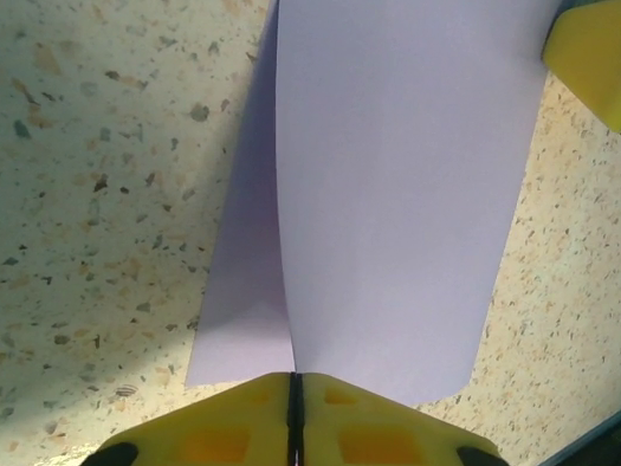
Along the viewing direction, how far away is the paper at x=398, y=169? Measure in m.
0.123 metres or so.

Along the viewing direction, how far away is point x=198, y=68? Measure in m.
0.085 metres or so.

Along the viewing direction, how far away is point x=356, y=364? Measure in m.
0.141 metres or so.

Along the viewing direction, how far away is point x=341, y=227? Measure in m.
0.119 metres or so.

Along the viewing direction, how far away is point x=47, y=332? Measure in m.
0.086 metres or so.

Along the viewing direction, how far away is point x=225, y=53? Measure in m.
0.087 metres or so.

